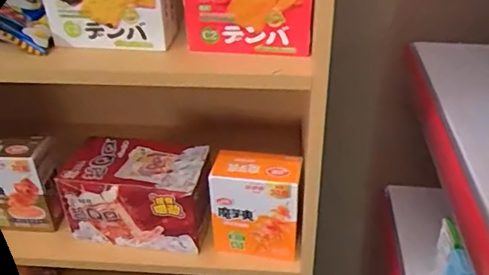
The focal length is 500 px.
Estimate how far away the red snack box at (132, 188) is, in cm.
76.5
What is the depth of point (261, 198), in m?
0.69
